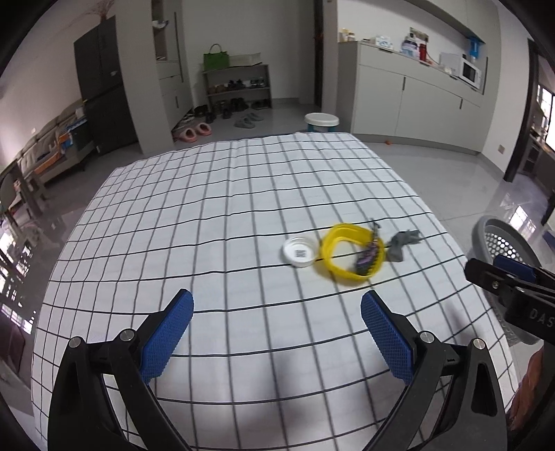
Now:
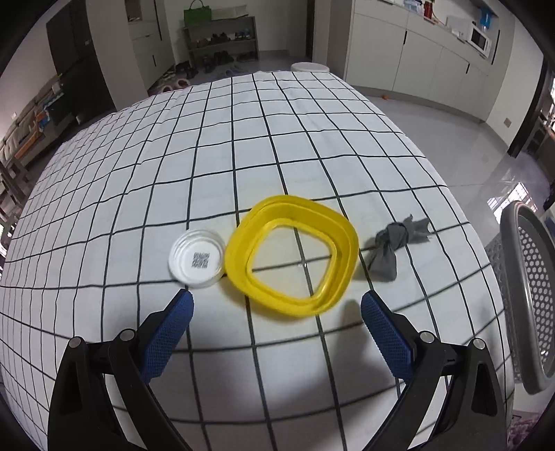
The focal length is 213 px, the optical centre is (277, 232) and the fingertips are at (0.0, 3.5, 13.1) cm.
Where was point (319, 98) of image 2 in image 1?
[347, 158]
